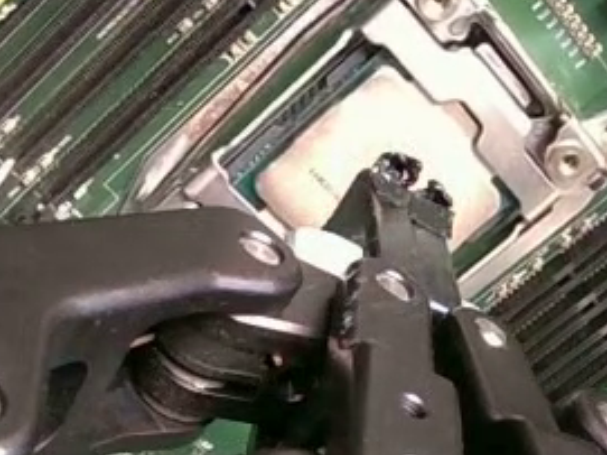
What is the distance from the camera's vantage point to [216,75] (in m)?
0.184

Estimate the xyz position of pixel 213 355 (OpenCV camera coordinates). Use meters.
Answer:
(-0.011, 0.016, 0.110)

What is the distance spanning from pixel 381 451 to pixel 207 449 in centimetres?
14.5

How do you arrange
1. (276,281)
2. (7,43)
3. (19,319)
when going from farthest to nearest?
(7,43)
(276,281)
(19,319)

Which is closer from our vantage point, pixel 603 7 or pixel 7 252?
pixel 7 252

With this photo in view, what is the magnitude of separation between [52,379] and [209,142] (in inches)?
3.93

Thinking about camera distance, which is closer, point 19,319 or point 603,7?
point 19,319

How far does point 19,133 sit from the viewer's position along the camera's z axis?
0.181 m

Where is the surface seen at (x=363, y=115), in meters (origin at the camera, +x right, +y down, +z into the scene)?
(0.012, -0.023, 0.182)

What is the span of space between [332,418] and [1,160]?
0.374 ft

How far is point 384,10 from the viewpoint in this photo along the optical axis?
6.86 inches

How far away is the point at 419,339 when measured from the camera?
4.36 inches

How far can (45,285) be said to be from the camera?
8.8 cm

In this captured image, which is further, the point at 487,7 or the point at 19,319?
the point at 487,7

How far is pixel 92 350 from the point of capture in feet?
0.306

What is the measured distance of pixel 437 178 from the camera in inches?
7.46

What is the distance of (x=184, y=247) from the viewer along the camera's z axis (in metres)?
0.106

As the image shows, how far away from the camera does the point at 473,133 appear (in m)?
0.187

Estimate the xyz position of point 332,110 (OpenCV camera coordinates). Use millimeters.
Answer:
(6, -23, 181)

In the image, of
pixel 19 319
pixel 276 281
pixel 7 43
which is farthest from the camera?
pixel 7 43

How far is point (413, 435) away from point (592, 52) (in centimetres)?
12.7

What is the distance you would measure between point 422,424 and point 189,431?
0.112 feet
